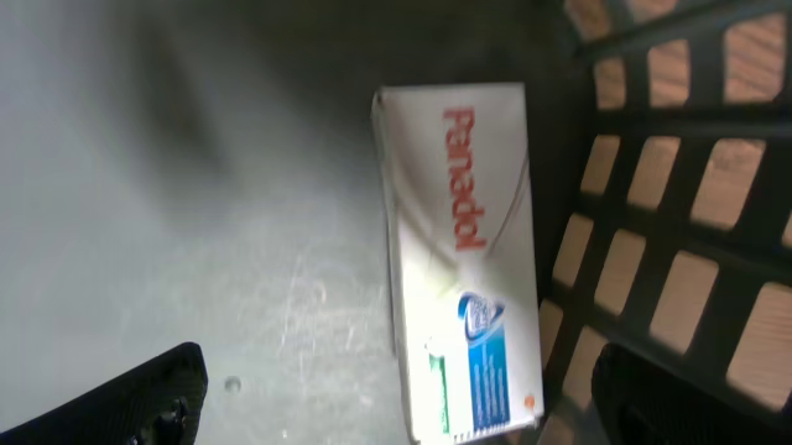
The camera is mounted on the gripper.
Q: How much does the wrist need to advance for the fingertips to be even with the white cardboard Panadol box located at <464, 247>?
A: About 5.0 centimeters.
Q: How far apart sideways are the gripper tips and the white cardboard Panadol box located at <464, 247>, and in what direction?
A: 2.3 centimeters right.
